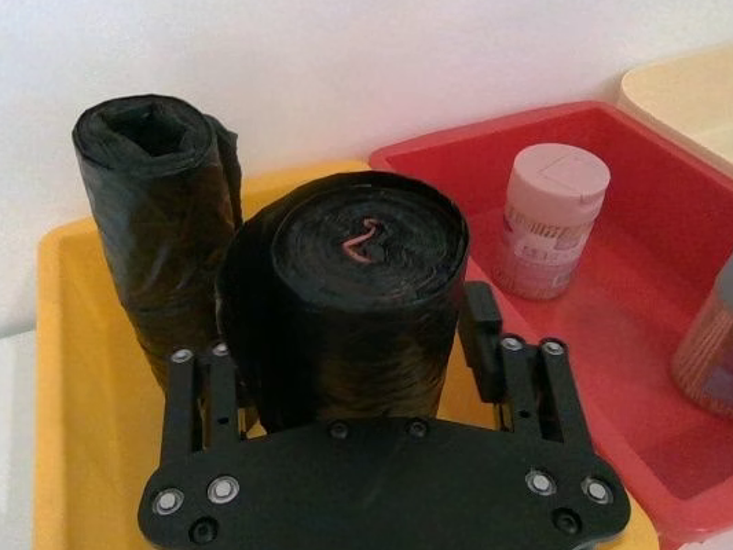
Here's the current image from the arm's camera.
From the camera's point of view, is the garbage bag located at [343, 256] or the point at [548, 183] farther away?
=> point at [548, 183]
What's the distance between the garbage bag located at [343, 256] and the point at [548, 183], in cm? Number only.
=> 20.0
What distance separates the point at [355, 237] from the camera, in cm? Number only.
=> 13.6
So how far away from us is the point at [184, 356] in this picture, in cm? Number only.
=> 14.8
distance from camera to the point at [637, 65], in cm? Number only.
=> 40.9
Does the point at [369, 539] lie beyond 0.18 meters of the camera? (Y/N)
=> N
